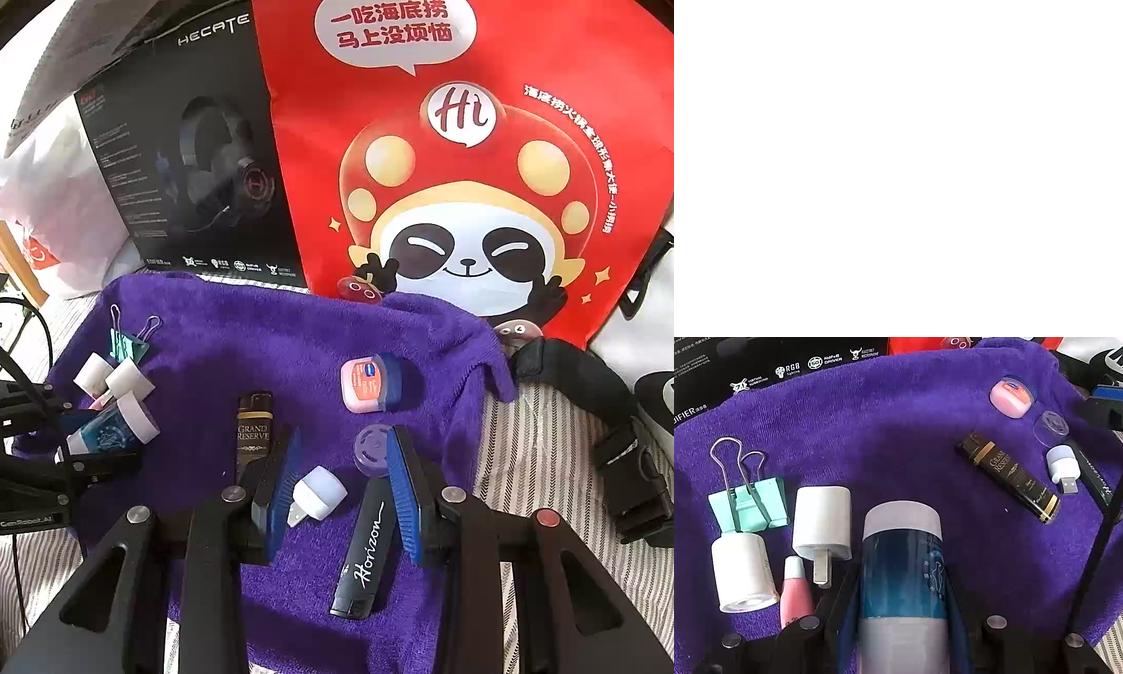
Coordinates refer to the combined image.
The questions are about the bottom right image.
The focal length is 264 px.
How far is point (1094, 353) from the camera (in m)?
0.233
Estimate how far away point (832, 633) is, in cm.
7.2
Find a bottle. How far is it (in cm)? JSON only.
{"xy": [902, 594], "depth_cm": 9.0}
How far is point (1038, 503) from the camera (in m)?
0.149
